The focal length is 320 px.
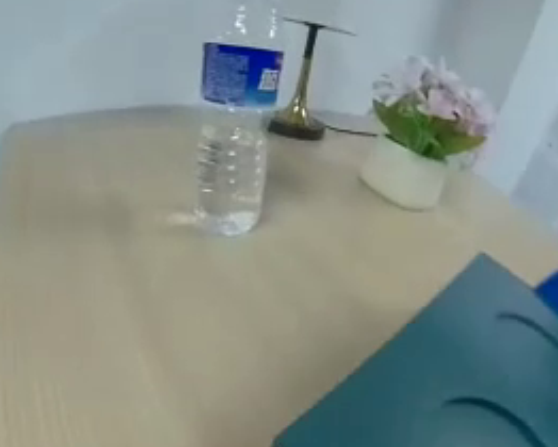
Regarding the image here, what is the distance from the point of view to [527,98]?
3.628 feet

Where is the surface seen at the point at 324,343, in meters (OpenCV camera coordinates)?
(0.034, 0.084, 0.216)

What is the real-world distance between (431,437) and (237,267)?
0.680 feet

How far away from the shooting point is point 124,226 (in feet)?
0.994

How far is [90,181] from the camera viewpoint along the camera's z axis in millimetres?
380

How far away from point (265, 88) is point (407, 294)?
0.218 metres

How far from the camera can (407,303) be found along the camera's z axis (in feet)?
0.912

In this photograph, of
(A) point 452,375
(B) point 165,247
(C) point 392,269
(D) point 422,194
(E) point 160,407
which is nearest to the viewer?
(A) point 452,375

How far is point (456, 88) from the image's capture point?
0.410 metres

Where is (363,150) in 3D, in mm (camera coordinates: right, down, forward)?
(177, -161, 707)

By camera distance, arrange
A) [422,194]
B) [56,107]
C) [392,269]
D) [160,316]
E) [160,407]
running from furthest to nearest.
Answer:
[56,107], [422,194], [392,269], [160,316], [160,407]

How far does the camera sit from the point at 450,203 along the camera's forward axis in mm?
550

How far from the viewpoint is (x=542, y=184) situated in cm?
149.9

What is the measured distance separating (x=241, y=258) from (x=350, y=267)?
0.106m

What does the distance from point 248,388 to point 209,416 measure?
0.099 ft

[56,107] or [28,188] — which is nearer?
[28,188]

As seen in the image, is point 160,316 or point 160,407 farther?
point 160,316

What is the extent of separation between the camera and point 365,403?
4.34 inches

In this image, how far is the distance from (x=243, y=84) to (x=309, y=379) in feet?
0.720

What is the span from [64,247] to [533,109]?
1.605 m

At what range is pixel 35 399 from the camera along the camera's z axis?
0.138 meters

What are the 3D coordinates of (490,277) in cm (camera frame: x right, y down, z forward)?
(14.3, 2.8, 19.4)

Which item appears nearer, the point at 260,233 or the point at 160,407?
the point at 160,407
